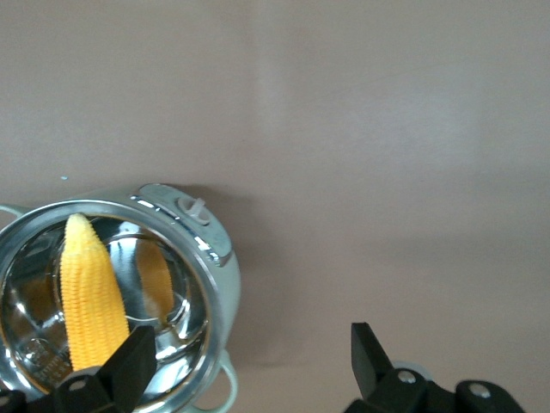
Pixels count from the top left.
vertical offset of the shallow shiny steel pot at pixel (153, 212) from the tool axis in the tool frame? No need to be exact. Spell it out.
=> Four centimetres up.
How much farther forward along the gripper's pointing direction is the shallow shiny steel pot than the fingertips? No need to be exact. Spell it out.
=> Fourteen centimetres.
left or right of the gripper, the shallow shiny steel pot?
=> Left.
